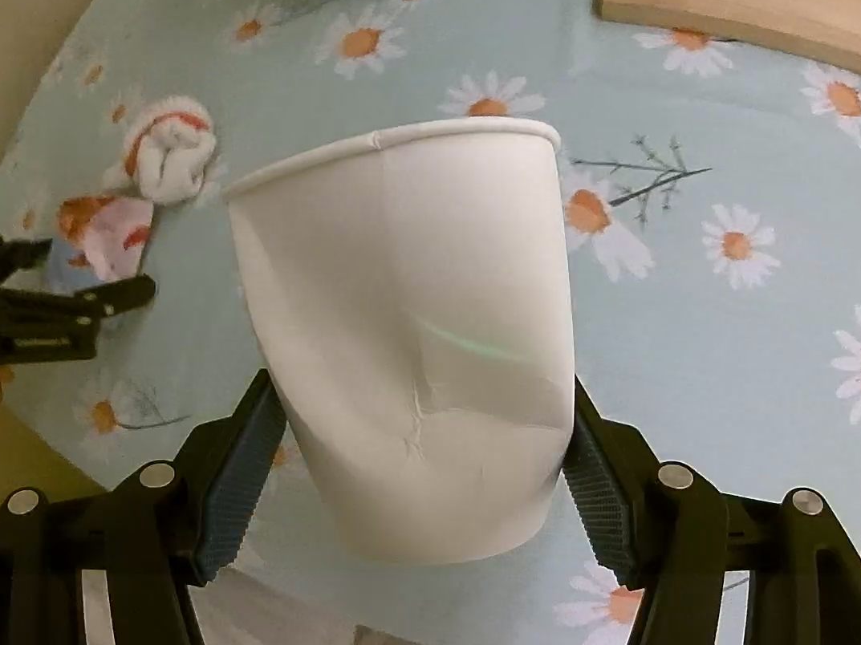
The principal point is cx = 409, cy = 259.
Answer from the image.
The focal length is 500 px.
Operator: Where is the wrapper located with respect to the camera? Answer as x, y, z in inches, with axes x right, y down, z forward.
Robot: [-7.4, -0.6, 10.6]
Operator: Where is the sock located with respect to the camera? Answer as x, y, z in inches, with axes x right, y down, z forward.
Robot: [-5.5, -2.4, 10.3]
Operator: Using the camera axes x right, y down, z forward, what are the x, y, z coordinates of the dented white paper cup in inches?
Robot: [0.0, 0.5, 3.3]
